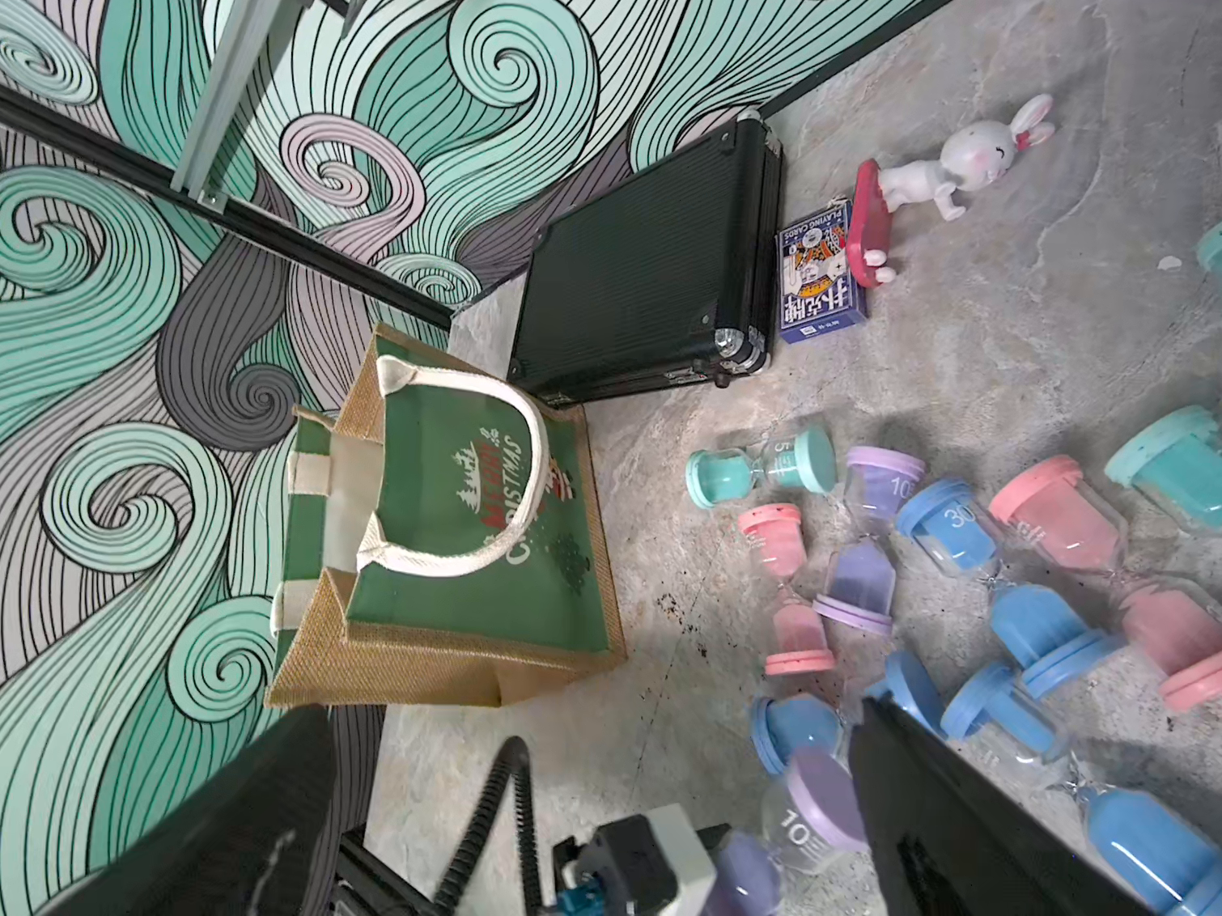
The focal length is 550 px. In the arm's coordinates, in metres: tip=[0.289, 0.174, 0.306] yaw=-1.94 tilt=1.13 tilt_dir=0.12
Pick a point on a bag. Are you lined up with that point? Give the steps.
Bag: pixel (460, 532)
Where the gripper would land if it went straight down: (976, 729)
Gap right in the image ≈ -0.264 m
Gap up in the image ≈ 0.118 m
Image right, in the arm's axes = (cos(yaw), sin(yaw)) = (cos(-1.94), sin(-1.94)) = (-0.361, -0.933)
Image up, in the arm's axes = (-sin(yaw), cos(yaw)) = (0.933, -0.361)
Move = gap right · image right + gap up · image up = -0.264 · (-0.361, -0.933) + 0.118 · (0.933, -0.361) = (0.205, 0.204) m
New position = tip + move = (0.289, 0.174) + (0.205, 0.204) = (0.494, 0.378) m
Length of the move = √(0.205² + 0.204²) = 0.289 m
Lined up (within 0.02 m)? 0.289 ≥ 0.02, so no
